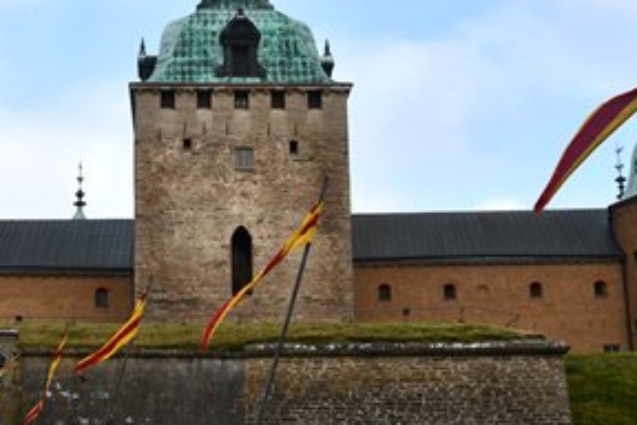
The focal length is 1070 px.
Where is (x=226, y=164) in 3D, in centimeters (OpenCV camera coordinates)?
(-327, -169, 3769)

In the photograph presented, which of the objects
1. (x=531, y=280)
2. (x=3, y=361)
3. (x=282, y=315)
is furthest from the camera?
(x=531, y=280)

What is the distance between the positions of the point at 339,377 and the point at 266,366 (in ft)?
5.85

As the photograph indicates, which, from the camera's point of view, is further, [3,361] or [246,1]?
[246,1]

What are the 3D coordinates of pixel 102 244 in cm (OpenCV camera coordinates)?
(-868, 130, 4231)

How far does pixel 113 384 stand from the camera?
83.4ft

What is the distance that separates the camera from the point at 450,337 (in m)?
26.4

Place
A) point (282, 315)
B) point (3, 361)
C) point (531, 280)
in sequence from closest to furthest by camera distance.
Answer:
point (3, 361) < point (282, 315) < point (531, 280)

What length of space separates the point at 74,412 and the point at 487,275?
21157 mm

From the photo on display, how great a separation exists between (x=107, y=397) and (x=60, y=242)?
720 inches

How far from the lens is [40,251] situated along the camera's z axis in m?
41.5

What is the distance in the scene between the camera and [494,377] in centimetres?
2533

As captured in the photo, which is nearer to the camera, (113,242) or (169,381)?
(169,381)

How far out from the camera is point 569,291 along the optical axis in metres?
41.9

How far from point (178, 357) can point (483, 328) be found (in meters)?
7.67

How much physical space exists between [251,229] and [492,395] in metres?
14.1

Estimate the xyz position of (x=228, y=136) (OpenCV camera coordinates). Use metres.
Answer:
(-3.21, -2.73, 37.97)

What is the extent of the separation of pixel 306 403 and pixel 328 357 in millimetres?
1287

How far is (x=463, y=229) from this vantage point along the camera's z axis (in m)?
44.1

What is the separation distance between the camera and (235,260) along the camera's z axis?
37.5 metres

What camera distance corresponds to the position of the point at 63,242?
42.3 meters

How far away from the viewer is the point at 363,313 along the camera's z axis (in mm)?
41412

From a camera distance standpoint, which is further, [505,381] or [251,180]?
[251,180]
